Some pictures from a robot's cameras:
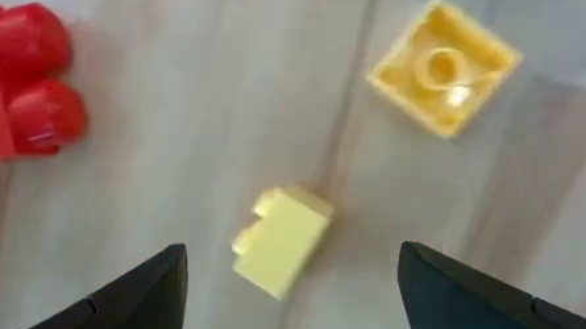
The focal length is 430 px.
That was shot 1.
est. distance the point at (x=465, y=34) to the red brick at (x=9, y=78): 0.167 meters
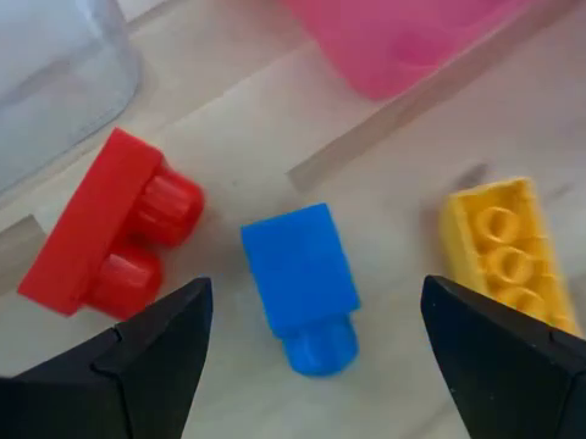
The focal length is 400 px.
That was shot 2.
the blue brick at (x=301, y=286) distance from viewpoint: 0.133 meters
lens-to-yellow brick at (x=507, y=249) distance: 0.151 meters
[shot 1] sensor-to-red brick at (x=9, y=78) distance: 0.162 meters
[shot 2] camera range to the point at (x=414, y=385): 0.164 meters
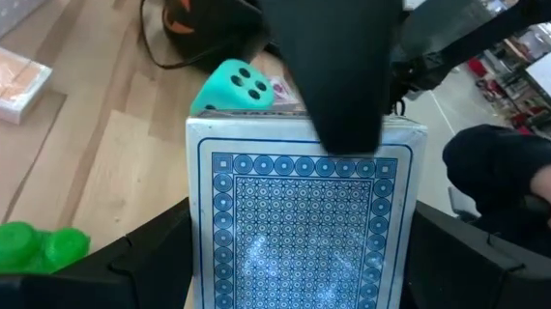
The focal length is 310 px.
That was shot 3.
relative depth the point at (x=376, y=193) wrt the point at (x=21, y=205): -0.160 meters
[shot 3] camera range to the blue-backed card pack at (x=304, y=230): 0.090 meters
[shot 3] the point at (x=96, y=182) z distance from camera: 0.292 meters
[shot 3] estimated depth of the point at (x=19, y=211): 0.244 meters
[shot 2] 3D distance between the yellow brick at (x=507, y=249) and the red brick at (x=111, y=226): 0.143 meters
